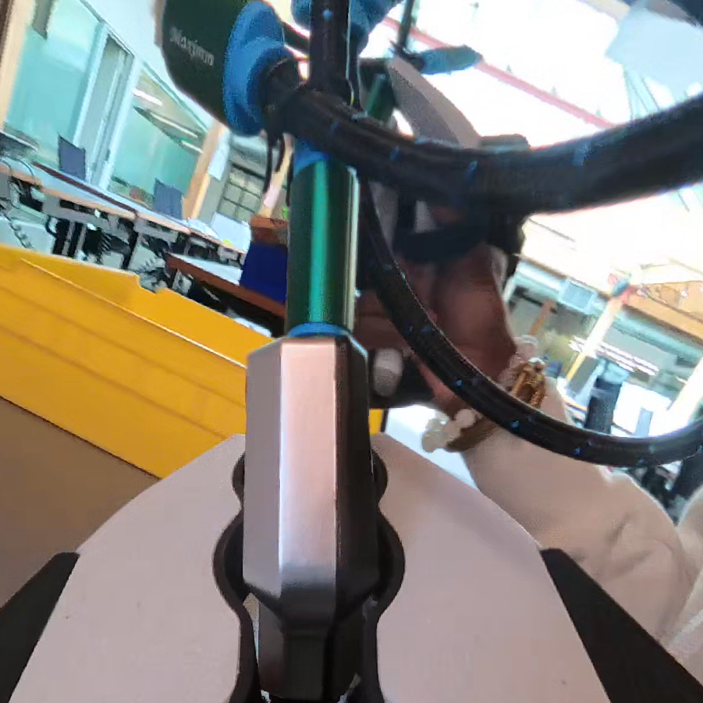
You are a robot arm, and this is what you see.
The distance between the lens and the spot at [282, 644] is 8.3 cm.
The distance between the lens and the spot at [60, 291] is 43.3 cm.
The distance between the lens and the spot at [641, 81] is 529.5 cm.
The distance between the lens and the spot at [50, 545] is 29.3 cm.
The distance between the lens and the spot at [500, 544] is 9.2 cm.
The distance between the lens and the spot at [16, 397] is 45.1 cm.
